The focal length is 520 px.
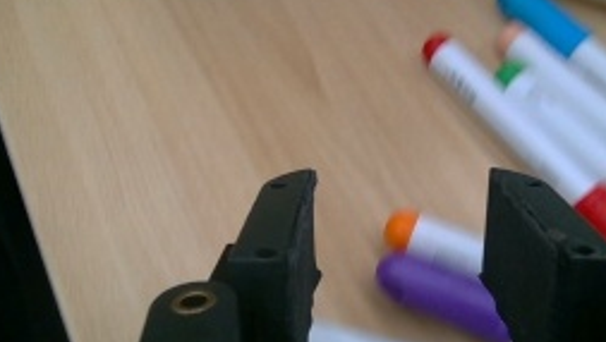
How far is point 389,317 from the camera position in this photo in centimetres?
17.7

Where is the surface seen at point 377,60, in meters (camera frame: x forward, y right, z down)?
(0.227, 0.033, -0.048)

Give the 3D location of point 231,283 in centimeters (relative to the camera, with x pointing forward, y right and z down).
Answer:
(7.3, -1.0, 1.6)

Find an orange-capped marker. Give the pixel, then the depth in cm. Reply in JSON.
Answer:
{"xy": [436, 240], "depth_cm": 16.9}

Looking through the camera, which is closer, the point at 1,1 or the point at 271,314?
the point at 271,314

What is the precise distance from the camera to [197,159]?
0.213 meters

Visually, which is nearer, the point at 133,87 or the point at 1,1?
the point at 133,87

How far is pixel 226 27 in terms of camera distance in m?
0.243

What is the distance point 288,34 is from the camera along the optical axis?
0.781ft

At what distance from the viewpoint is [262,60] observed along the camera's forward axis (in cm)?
23.3

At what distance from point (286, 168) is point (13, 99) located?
123 millimetres

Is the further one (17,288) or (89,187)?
(17,288)

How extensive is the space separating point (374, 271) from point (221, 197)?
65 millimetres

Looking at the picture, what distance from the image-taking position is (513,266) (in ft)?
0.270

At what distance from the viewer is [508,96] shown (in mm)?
197

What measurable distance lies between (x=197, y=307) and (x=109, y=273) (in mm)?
138

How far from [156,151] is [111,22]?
0.249 ft

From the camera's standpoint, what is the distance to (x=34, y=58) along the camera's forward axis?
24.4 centimetres
